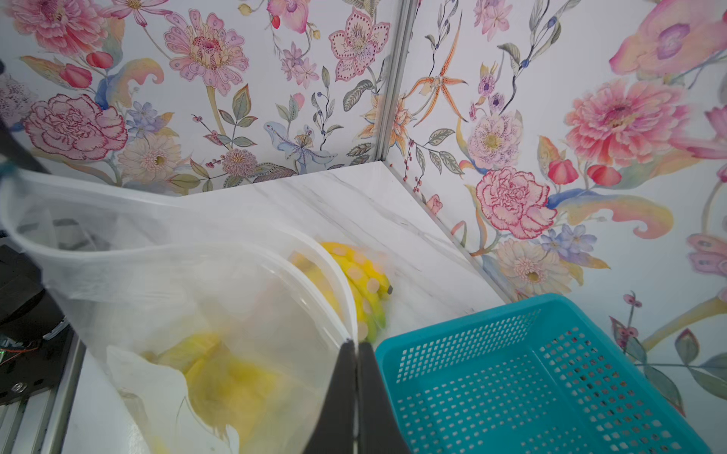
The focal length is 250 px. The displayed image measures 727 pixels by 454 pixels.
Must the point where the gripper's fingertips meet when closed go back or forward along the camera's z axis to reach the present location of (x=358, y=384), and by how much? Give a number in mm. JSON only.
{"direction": "back", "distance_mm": 21}

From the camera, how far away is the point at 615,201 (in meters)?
0.36

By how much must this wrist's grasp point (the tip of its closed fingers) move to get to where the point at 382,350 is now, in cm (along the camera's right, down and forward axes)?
(3.5, 10.9, 23.3)

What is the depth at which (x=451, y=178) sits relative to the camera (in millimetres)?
622

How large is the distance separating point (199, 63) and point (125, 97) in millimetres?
164

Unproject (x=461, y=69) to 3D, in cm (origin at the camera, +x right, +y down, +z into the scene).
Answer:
(22.9, -29.8, 54.8)

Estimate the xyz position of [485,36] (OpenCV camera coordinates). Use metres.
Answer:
(0.251, -0.325, 0.489)

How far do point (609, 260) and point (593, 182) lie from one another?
114 mm

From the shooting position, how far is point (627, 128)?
33.8 centimetres

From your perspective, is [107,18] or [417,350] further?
[107,18]

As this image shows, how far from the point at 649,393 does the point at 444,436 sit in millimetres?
268

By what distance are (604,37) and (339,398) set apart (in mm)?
512

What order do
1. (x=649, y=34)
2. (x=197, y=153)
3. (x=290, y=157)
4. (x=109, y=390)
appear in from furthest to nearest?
1. (x=290, y=157)
2. (x=197, y=153)
3. (x=109, y=390)
4. (x=649, y=34)

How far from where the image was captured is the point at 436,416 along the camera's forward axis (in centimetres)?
36.8

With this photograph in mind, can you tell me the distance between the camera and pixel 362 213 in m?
0.67

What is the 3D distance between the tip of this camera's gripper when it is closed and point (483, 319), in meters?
0.34

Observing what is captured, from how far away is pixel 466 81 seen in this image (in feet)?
1.77

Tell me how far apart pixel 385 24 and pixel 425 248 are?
55.2cm

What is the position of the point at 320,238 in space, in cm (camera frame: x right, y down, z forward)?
(-8.0, 4.4, 58.9)

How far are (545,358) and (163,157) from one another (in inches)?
35.53

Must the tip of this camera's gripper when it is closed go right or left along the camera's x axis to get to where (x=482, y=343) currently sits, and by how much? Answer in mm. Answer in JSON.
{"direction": "right", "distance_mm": 202}

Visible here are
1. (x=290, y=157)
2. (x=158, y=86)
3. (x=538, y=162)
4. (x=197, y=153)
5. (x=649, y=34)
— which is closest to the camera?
(x=649, y=34)

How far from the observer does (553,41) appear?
393 mm

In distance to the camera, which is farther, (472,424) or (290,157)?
(290,157)

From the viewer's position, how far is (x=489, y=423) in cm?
36.9

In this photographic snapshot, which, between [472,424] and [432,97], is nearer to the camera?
[472,424]

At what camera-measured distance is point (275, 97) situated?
65.9 centimetres
